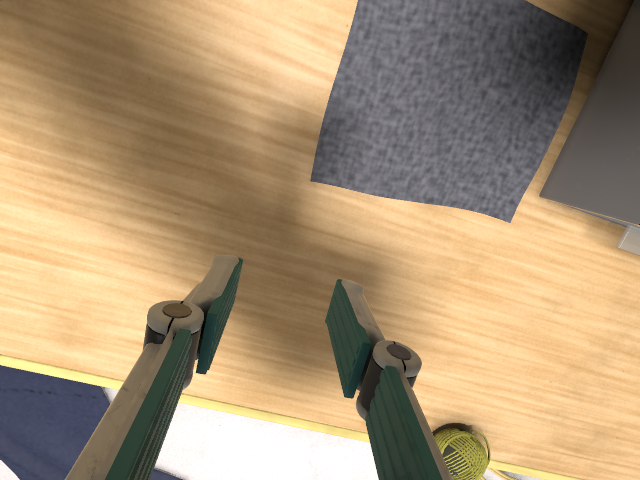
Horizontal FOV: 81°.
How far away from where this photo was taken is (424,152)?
0.820 ft

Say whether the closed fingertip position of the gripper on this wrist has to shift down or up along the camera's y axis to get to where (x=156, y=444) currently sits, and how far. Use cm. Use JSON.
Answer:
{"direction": "down", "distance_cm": 1.8}

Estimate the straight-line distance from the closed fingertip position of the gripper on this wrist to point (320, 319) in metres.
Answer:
0.117

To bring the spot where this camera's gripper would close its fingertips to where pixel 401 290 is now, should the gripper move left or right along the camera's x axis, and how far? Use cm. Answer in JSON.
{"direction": "right", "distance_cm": 7.6}

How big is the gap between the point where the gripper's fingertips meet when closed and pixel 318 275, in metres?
0.103

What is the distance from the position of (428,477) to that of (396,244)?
0.195 meters

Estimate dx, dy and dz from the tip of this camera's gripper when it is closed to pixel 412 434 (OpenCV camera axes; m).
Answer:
(0.039, 0.019, -0.074)

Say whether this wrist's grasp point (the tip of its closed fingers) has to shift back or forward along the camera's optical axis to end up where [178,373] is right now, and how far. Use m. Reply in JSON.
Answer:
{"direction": "back", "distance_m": 0.070}

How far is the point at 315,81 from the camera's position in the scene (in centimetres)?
23.3

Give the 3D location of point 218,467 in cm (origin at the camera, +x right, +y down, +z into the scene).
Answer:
(-9.4, 21.0, 34.7)

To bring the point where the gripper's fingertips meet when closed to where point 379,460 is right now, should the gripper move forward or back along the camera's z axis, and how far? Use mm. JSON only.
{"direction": "back", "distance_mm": 61}

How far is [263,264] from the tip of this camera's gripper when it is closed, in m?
0.100

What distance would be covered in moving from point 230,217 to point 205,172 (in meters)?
0.033

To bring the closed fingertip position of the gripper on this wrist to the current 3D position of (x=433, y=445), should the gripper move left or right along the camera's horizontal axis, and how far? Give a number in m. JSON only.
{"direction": "right", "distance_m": 0.044}

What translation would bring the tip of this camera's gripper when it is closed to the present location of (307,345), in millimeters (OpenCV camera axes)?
(6, 50, 118)

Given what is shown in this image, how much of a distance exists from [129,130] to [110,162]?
0.024 meters

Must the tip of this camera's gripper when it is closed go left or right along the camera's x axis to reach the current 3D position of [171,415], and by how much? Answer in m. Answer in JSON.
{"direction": "left", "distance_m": 0.026}

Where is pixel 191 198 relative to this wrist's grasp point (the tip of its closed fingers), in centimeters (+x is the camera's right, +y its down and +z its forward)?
(-6.9, -5.8, 7.9)

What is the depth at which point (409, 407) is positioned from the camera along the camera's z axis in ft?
0.342

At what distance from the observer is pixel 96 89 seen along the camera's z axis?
0.225 metres
